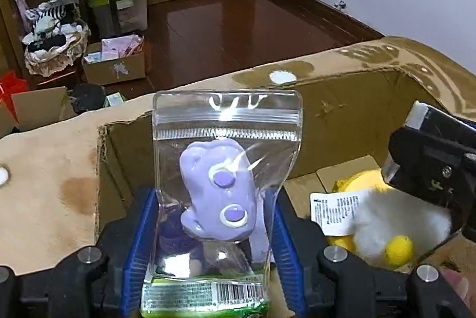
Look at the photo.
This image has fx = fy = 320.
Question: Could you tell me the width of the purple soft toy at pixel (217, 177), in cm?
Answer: ~2.5 cm

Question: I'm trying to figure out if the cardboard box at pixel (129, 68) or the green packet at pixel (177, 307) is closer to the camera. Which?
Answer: The green packet

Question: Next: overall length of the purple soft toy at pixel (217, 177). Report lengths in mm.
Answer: ~39 mm

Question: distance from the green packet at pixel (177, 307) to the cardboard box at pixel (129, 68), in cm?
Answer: ~108.1 cm

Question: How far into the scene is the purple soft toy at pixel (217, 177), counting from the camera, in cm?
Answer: ~11.2 cm

